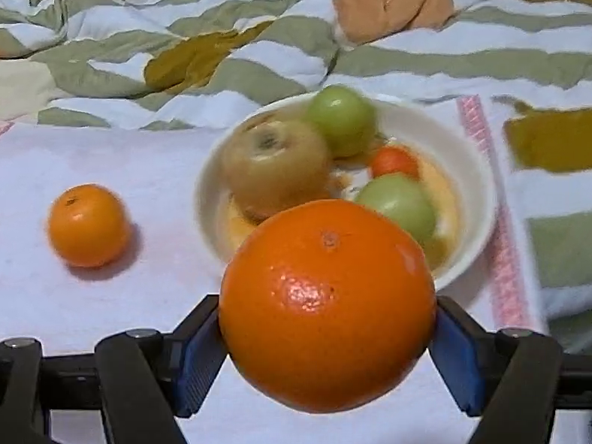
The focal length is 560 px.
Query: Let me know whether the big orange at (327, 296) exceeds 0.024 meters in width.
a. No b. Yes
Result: b
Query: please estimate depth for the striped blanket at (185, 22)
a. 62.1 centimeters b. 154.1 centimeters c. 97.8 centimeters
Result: c
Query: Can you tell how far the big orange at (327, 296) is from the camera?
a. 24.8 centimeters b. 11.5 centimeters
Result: b
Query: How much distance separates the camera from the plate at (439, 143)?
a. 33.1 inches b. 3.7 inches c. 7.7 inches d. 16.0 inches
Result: d
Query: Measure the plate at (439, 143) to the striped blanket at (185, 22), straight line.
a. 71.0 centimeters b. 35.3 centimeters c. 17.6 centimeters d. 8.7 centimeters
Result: a
